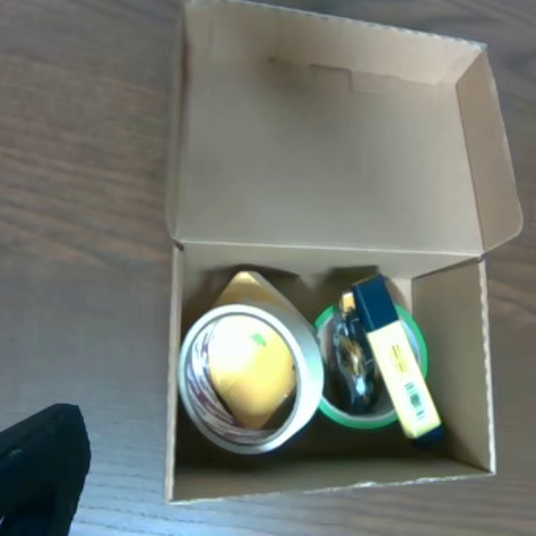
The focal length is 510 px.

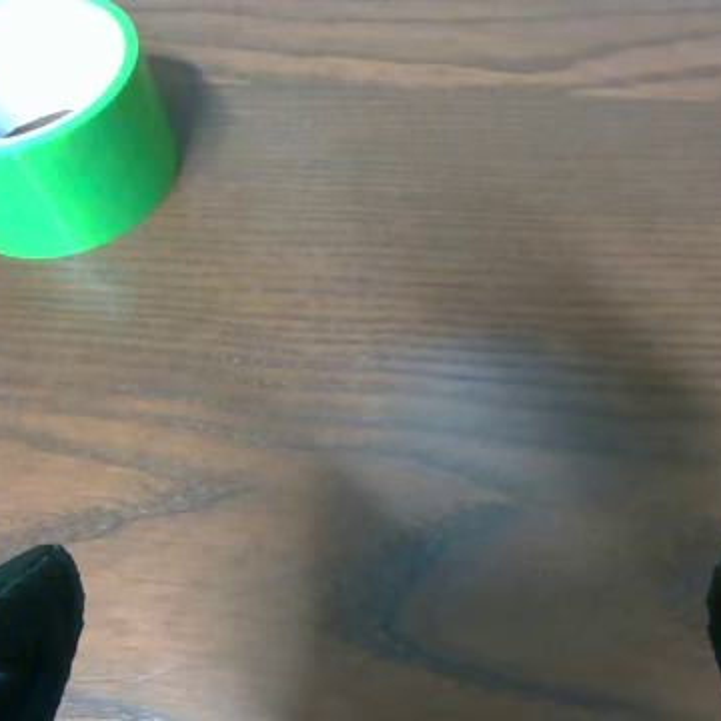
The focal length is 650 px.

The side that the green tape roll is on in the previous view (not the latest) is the right.
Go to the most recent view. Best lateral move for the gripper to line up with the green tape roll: left.
